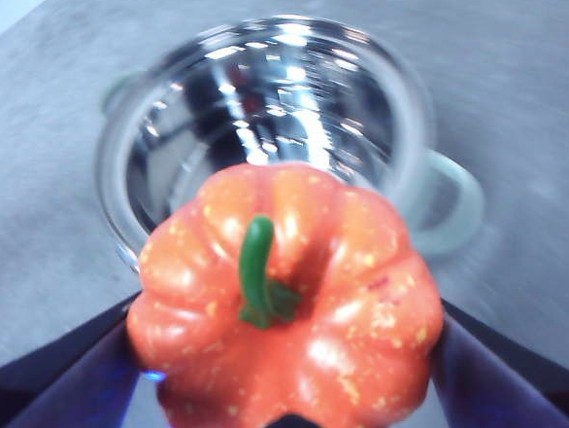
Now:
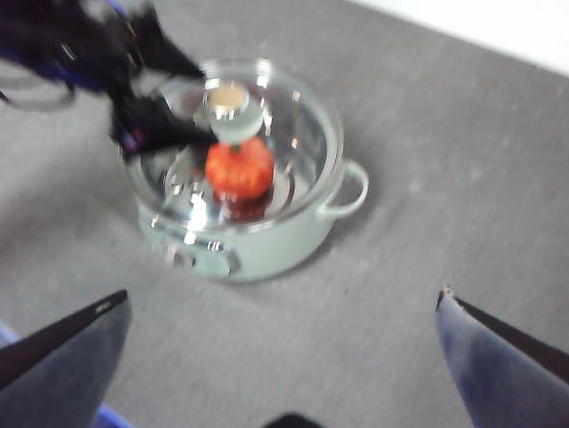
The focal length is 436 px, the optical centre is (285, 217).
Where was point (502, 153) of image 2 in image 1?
out of view
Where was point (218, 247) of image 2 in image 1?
hidden
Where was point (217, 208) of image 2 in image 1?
hidden
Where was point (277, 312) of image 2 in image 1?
hidden
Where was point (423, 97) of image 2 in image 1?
[547, 56]
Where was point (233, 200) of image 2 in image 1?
hidden
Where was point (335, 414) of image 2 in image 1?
out of view
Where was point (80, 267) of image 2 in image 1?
[75, 311]
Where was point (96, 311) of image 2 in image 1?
on the gripper
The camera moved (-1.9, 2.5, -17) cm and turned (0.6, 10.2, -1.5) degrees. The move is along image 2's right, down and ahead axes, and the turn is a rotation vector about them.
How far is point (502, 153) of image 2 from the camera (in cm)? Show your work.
Same point in image 1: out of view, so can't triangulate
Estimated depth: about 63.2 cm
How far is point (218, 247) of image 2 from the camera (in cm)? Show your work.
Same point in image 1: hidden, so can't triangulate
Estimated depth: about 43.2 cm
